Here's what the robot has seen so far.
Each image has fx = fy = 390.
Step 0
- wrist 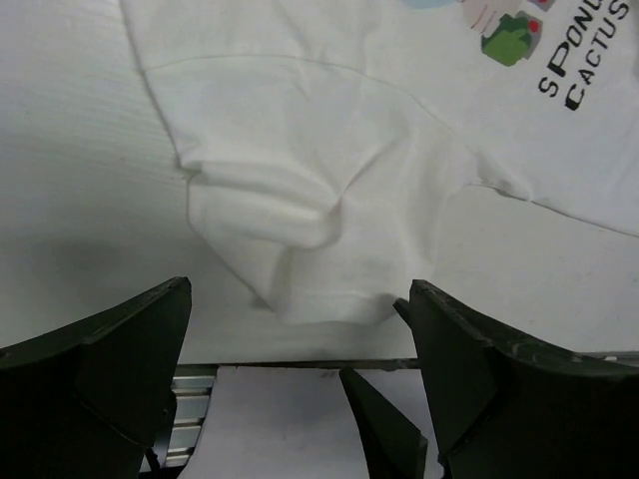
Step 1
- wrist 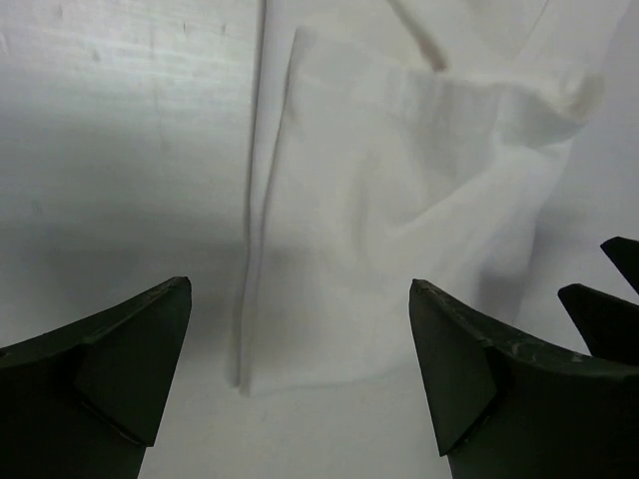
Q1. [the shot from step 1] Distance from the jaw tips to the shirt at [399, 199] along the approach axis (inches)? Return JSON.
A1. {"answer_in": 4.3}

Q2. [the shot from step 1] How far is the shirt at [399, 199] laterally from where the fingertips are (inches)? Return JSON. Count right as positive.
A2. {"right_in": 2.5}

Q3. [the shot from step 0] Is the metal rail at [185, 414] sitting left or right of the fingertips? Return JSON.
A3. {"answer": "left"}

